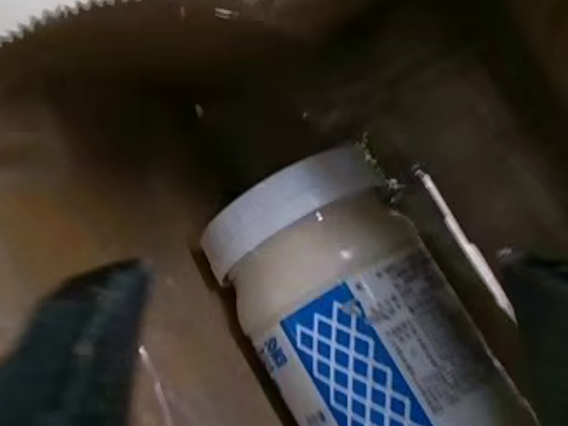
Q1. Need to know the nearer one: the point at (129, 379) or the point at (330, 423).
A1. the point at (129, 379)

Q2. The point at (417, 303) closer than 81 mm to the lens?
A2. no

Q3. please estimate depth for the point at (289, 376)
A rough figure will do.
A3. 135 mm

